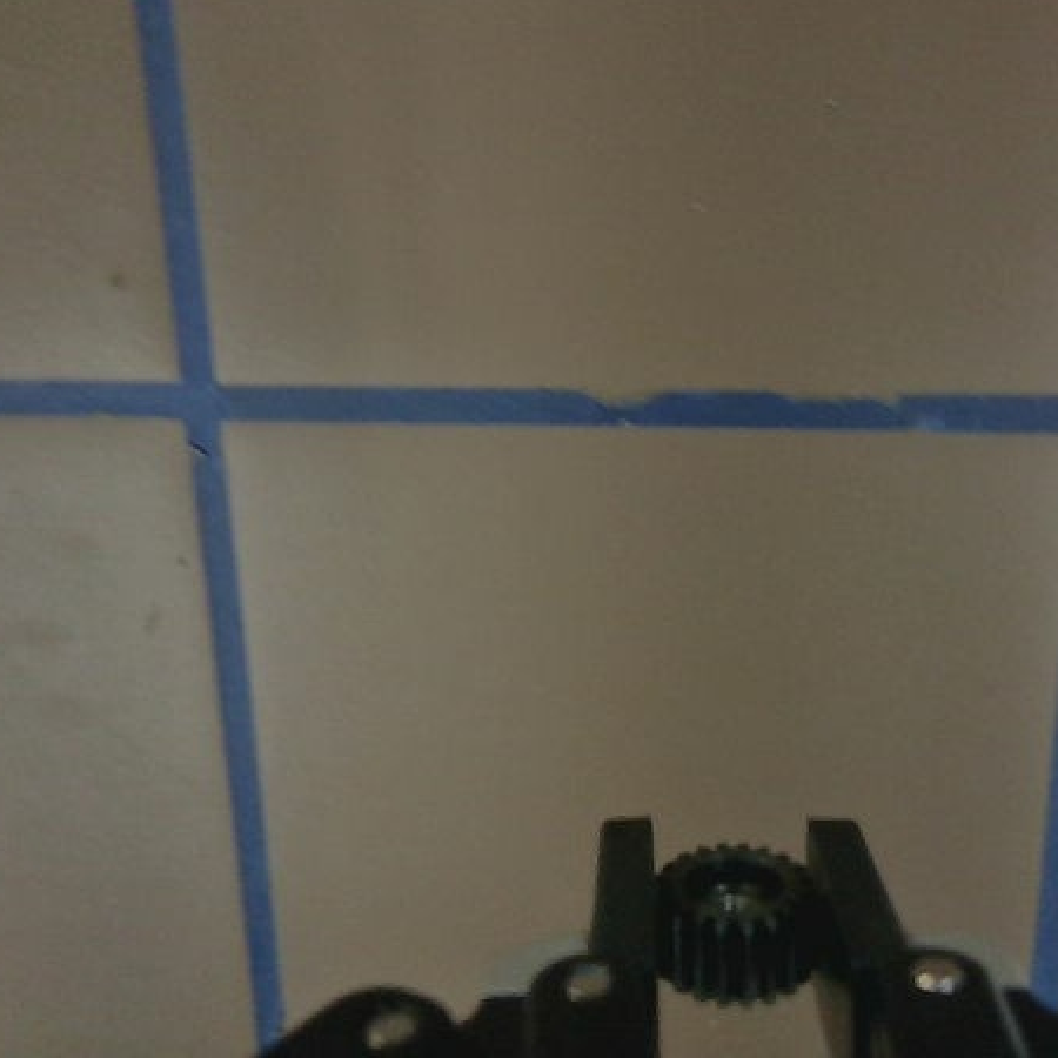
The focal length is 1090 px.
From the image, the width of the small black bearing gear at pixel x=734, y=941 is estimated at 2 cm.
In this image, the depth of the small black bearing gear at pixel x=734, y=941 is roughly 13 cm.
